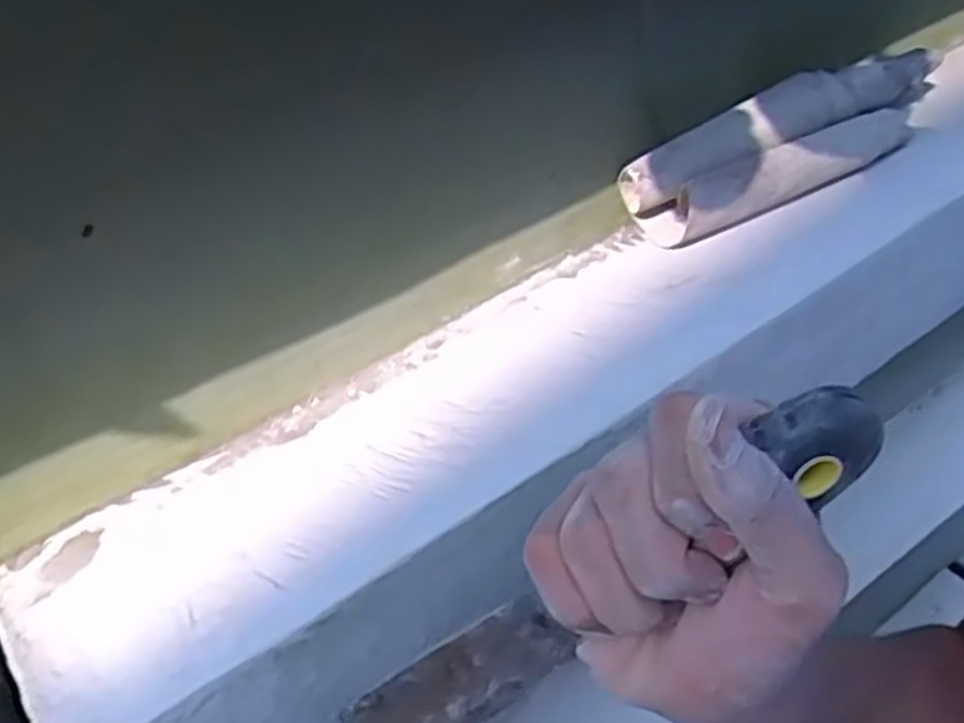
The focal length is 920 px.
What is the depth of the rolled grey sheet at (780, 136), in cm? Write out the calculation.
Edges: (623, 202), (942, 57)
Physical size ≈ 15.4 cm
Size in pixels = sqrt((942 - 623)^2 + (202 - 57)^2) = 350 px
Depth = focal length * physical size / size in pixels = 920 * 15.4 / 350 = 40.5 cm
